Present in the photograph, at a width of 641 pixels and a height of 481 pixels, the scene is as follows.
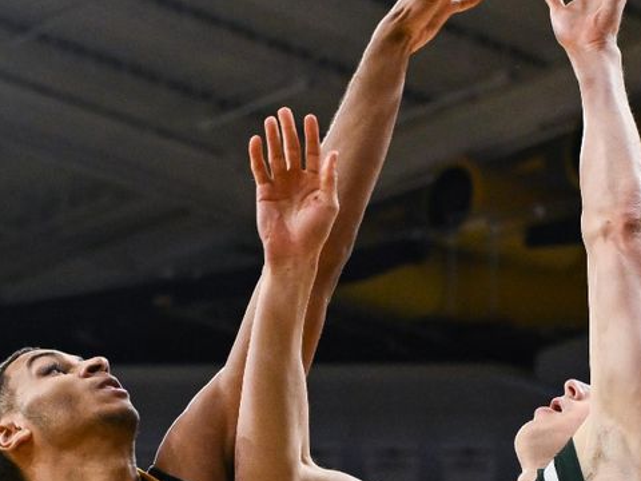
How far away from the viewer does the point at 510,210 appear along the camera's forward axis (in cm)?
1167

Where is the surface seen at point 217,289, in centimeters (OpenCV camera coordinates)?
(-81, 38, 1306)

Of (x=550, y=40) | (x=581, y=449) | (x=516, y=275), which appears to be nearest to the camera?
(x=581, y=449)

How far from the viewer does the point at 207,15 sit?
10.5 metres

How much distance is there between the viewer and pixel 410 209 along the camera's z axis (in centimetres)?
1299

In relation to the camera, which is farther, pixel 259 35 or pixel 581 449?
pixel 259 35

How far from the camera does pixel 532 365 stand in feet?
46.0

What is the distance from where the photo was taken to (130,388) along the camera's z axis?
14297 mm

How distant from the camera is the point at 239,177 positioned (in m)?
12.3

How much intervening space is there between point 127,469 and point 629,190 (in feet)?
3.79

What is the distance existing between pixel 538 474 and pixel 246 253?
11176 mm

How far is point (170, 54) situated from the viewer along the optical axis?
11.0 metres

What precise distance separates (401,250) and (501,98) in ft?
4.68

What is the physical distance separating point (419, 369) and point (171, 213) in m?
2.52

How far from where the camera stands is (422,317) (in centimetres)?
1373

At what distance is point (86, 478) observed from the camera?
3370mm

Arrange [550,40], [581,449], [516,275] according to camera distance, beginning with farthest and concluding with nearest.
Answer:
[516,275] → [550,40] → [581,449]

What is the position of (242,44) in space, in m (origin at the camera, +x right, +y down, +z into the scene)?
(-0.51, -1.27, 10.82)

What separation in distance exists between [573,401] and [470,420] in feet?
36.6

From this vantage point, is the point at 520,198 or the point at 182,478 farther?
the point at 520,198

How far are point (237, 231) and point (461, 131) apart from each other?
2416 mm

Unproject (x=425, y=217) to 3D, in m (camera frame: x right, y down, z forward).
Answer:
(0.75, -0.17, 11.97)

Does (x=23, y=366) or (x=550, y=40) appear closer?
(x=23, y=366)
